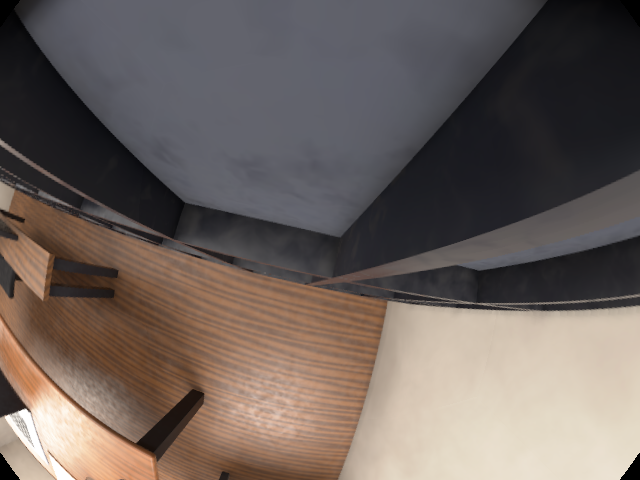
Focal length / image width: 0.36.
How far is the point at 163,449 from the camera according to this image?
1.758 feet

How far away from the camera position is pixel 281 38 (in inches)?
2.50

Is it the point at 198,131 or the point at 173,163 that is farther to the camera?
the point at 173,163

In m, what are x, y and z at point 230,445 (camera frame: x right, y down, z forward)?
(-0.612, 1.405, 1.054)

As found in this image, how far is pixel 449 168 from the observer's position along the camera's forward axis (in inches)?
3.20

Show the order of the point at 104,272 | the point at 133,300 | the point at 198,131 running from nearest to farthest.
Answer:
the point at 198,131, the point at 104,272, the point at 133,300

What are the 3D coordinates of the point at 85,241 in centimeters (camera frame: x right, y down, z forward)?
(-190.9, 1.2, 119.1)

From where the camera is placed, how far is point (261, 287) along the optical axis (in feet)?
4.335

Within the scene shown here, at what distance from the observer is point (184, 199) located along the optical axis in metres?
0.300

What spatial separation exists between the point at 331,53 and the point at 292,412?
1612 millimetres

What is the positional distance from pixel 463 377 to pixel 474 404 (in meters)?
0.111

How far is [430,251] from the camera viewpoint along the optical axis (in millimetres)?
87

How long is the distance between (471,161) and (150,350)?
1.769 metres

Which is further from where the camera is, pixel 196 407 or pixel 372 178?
pixel 196 407

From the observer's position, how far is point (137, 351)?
1.111m

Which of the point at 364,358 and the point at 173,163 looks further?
the point at 364,358

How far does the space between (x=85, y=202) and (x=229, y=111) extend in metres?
0.455

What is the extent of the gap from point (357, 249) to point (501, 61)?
0.184 metres

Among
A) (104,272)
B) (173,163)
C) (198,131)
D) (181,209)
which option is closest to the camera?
(198,131)

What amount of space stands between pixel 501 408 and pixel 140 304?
1.885 m

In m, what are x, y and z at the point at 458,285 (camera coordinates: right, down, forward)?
(0.236, 0.078, 0.341)

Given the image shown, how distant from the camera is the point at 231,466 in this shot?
3.292ft

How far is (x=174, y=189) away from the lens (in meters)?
0.263
